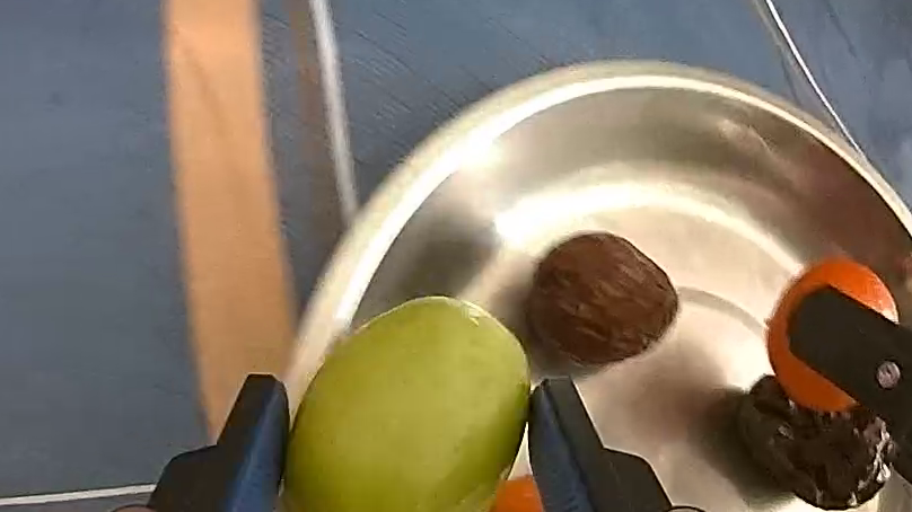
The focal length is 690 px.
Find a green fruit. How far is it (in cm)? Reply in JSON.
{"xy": [406, 426], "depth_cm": 10.4}
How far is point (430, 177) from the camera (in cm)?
16.4
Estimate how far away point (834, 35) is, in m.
0.272
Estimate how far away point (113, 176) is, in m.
0.177
